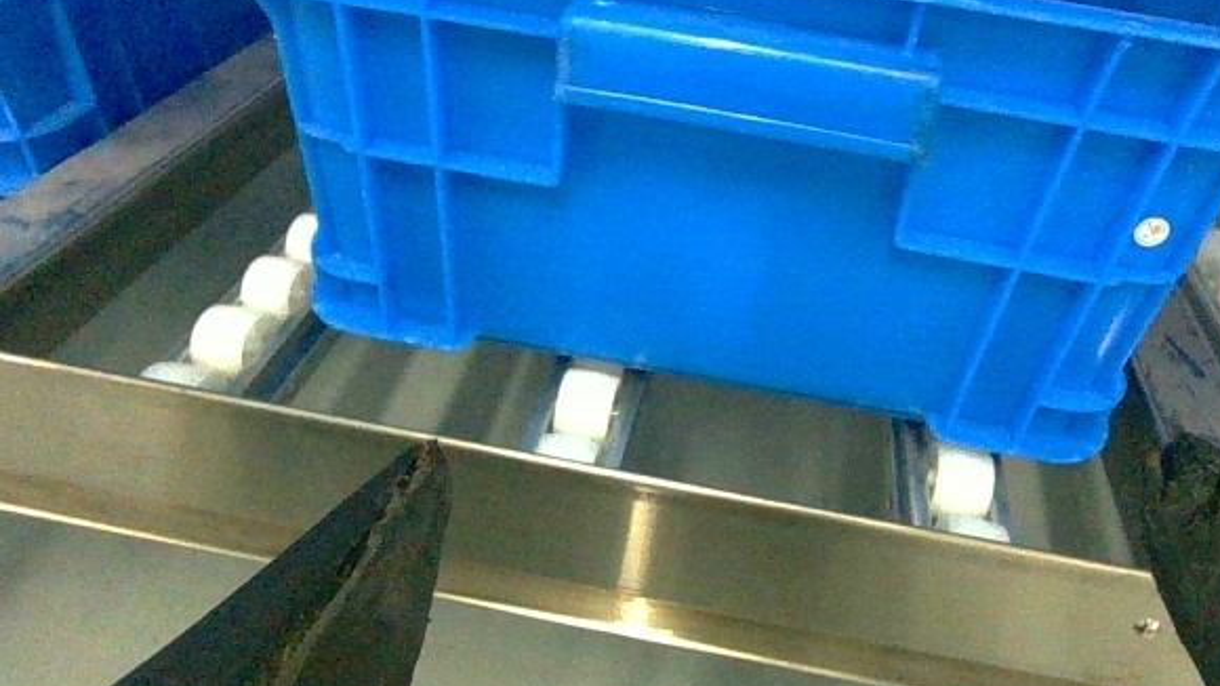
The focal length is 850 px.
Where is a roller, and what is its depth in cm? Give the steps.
Location: (232, 337)
Endpoints: (217, 370), (245, 307)
Apparent span = √((245 - 217)² + (370 - 307)²) = 69 px
Real span ≈ 2.8 cm
Depth = focal length × real span / apparent span = 850 × 2.8 / 69 = 34.5 cm
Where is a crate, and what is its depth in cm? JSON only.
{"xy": [783, 97], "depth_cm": 22.7}
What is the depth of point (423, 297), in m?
0.310
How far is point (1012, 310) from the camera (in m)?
0.277
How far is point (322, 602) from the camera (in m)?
0.073
